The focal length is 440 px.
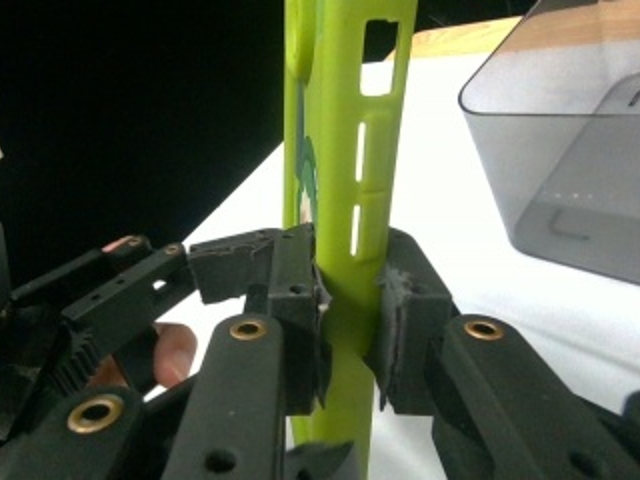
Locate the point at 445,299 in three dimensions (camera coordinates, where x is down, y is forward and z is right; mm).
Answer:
(10, 74, 21)

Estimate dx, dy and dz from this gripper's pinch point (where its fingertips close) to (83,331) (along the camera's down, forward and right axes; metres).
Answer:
(0.023, 0.024, -0.080)

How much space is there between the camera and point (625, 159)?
0.528ft

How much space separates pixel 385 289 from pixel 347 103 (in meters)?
0.035

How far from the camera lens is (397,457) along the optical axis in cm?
20.7

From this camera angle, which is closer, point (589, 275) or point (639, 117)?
point (639, 117)

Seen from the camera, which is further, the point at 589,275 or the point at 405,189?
the point at 405,189

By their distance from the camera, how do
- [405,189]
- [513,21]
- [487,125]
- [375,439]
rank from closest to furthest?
[487,125]
[375,439]
[405,189]
[513,21]

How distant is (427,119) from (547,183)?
208mm

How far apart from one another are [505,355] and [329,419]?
0.041 meters

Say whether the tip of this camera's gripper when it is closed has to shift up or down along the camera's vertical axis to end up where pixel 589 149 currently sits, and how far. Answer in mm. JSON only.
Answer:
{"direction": "up", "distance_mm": 40}

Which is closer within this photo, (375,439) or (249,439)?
(249,439)

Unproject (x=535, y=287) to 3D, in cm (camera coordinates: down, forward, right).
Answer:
(2.5, 23.2, 11.2)

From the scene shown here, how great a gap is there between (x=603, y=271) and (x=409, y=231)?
0.118 m

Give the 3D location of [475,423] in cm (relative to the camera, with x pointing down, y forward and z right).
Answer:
(2.5, 5.9, 2.1)

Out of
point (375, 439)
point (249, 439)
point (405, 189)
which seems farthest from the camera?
point (405, 189)

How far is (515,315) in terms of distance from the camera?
226 millimetres

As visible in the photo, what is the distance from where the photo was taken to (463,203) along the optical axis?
0.975ft

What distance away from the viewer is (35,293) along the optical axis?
0.487 ft

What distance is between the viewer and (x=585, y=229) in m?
0.201

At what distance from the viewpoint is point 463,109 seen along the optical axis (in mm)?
192

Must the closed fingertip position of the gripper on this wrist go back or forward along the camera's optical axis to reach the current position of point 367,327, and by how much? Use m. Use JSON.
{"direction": "back", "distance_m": 0.026}

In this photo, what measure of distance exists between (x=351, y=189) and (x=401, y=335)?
1.06 inches

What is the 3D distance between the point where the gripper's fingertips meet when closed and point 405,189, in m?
0.236

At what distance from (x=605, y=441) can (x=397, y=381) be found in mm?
34

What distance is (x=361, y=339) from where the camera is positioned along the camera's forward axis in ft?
0.285

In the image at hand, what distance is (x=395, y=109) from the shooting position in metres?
0.075
